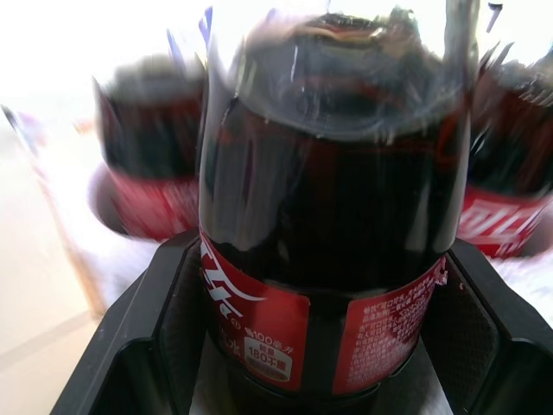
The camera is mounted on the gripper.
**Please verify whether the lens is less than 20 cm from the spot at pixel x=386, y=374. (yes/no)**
yes

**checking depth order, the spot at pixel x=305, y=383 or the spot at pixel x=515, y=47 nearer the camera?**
the spot at pixel x=305, y=383

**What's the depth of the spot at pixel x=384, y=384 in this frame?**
7.5 cm

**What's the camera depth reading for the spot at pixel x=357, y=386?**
6.6 cm

